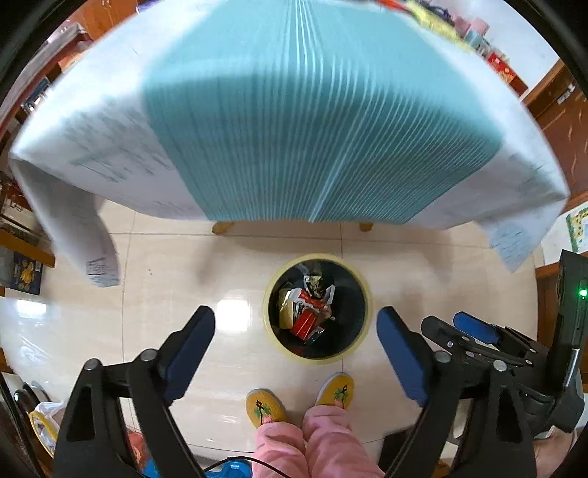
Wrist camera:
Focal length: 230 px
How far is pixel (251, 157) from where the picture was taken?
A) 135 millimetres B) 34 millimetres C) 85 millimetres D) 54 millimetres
A
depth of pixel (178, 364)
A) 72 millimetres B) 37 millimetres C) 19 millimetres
A
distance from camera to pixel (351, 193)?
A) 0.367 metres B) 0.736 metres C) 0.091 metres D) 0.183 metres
D
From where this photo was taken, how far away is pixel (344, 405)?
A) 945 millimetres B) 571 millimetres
B
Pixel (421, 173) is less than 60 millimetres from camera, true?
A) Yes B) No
B
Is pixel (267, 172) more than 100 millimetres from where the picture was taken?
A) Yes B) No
A
